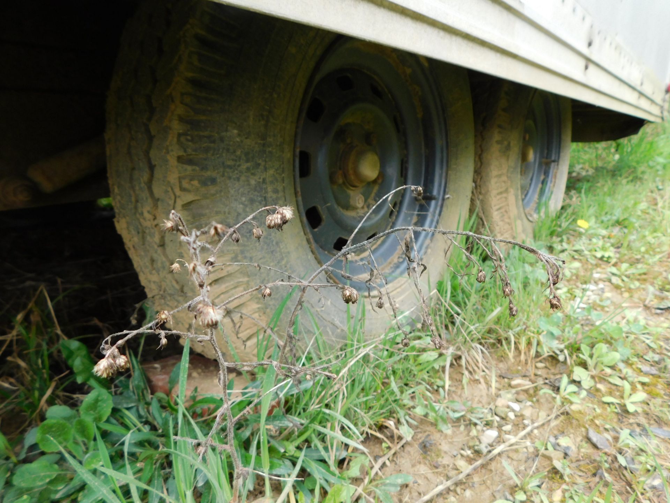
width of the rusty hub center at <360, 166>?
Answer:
7.2 cm
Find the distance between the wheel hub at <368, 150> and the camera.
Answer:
91.9 cm
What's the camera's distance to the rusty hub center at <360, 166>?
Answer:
88.5 cm
